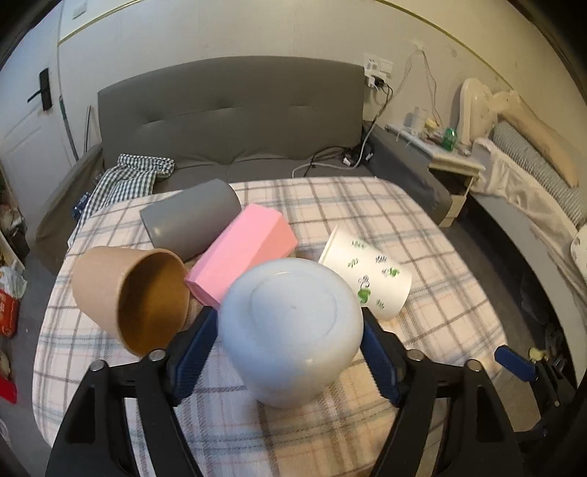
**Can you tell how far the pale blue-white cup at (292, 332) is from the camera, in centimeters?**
8.6 cm

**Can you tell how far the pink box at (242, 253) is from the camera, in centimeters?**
18.0 cm

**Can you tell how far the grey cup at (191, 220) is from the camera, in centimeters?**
20.3 cm

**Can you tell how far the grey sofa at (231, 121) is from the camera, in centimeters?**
75.5 cm

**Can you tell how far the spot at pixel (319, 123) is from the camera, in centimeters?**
81.2 cm

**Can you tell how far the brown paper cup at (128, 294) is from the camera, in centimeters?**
19.3 cm

